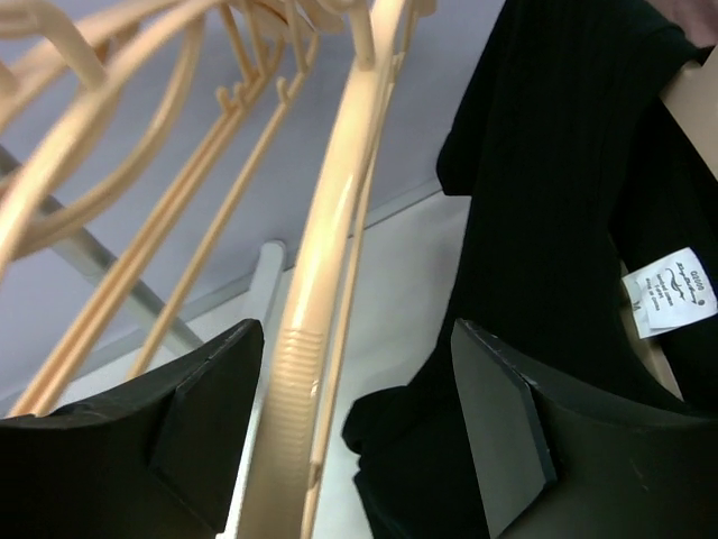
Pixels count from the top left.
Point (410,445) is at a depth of 13.8 inches.
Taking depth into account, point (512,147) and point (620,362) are 6.5 inches apart.
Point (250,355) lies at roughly 5.3 inches from the camera.
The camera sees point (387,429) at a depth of 14.9 inches.
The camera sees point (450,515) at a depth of 11.9 inches.
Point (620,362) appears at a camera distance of 7.6 inches.
